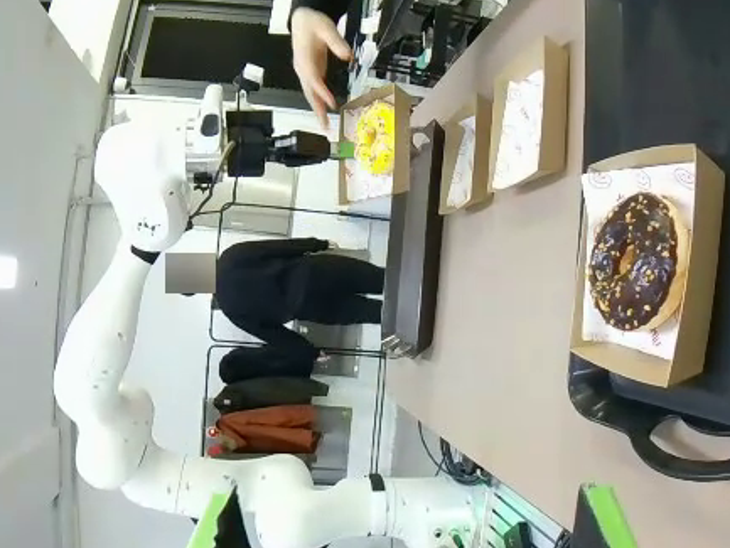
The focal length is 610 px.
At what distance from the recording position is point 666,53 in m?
0.398

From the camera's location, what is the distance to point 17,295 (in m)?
3.137

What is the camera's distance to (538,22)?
648mm

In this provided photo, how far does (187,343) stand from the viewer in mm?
4307

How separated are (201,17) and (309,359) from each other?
3027 millimetres

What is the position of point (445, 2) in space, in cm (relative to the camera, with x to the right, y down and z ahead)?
(47.8, -168.5, 351.8)

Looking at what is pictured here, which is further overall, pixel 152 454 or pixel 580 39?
pixel 152 454

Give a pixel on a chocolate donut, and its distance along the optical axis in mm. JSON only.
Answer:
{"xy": [638, 262], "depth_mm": 373}

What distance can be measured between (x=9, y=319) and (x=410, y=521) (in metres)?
2.888

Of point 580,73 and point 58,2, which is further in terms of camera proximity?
point 58,2

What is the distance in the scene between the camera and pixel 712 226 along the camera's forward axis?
32.7cm

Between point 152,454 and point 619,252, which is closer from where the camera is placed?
point 619,252

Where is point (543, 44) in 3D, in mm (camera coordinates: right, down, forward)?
(177, -235, 574)

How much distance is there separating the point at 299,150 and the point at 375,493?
23.94 inches

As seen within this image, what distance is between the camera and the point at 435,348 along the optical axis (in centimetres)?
92.5

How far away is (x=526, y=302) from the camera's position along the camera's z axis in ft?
2.038

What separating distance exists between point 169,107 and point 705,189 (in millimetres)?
4789

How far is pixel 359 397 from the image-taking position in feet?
14.642
